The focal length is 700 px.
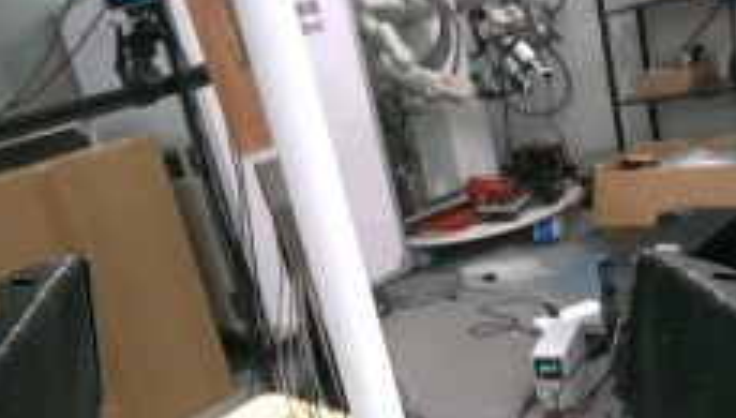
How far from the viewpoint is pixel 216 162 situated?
1.54 m

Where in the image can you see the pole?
(316, 268)

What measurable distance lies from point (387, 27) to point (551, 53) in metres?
0.95

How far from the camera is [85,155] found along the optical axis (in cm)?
201.1

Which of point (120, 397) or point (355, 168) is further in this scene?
point (355, 168)

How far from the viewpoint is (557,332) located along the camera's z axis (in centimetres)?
191.0

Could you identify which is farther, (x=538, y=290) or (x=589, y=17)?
(x=589, y=17)

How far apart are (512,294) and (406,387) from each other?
2.279 ft

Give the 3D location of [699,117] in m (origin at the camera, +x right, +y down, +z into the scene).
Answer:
(1.426, -0.389, 3.247)

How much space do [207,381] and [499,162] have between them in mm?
2018

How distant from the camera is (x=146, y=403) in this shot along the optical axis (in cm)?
210.4

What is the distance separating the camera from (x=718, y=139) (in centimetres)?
285.6

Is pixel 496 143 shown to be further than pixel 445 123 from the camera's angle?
Yes

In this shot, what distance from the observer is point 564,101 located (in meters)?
3.61

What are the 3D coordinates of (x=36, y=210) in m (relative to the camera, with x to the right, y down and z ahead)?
(-0.941, 0.002, 1.899)

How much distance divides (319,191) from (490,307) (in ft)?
7.82

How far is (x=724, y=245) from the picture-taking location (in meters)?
1.72

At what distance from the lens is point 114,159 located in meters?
2.07
